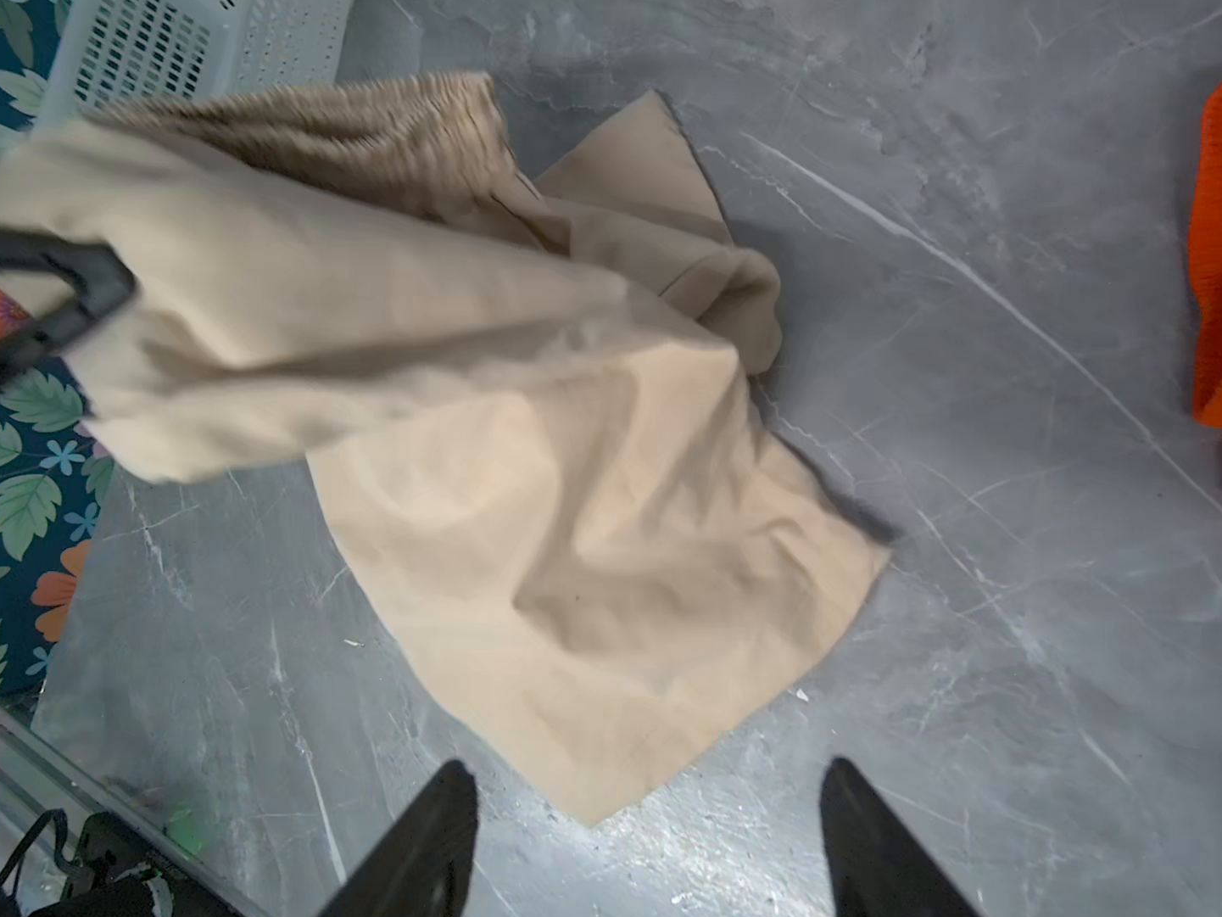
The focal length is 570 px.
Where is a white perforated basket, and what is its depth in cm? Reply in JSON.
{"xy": [164, 31], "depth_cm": 56.5}
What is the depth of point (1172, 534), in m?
0.242
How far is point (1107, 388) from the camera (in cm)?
26.0
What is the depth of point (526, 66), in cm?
43.8
